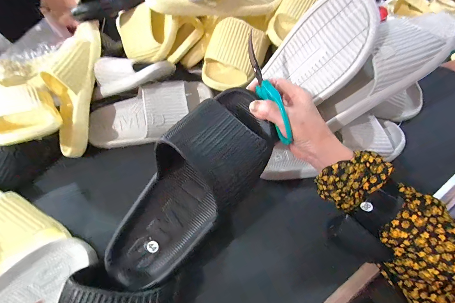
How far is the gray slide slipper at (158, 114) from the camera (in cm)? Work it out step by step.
Edges: (90, 143), (205, 85)
Real size across the view: about 25.4 cm
Apparent size = sqrt((205 - 90)^2 + (143 - 85)^2) = 129 px
Focal length: about 230 px
Depth = focal length * real size / apparent size = 230 * 25.4 / 129 = 45.3 cm
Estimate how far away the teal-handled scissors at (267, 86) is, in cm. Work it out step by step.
Edges: (248, 43), (292, 141)
Real size across the view: about 13.9 cm
Apparent size = sqrt((292 - 248)^2 + (141 - 43)^2) = 107 px
Depth = focal length * real size / apparent size = 230 * 13.9 / 107 = 29.9 cm
